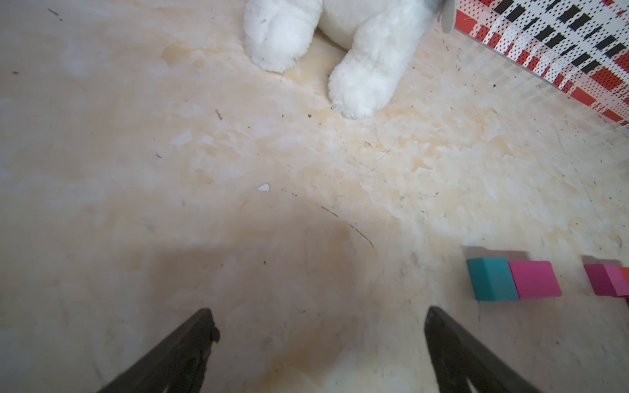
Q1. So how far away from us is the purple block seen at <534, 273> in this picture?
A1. 0.188 m

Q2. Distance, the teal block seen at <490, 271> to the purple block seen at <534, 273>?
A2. 0.054 m

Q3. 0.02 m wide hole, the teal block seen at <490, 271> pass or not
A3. no

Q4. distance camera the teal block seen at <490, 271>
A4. 0.172 m

